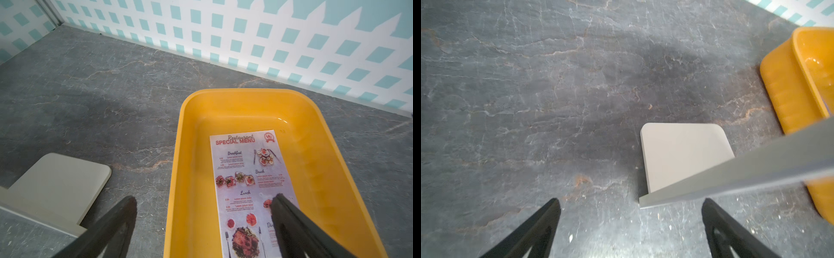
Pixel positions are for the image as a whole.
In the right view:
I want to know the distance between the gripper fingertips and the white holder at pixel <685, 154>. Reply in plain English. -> About 15.2 centimeters straight-line.
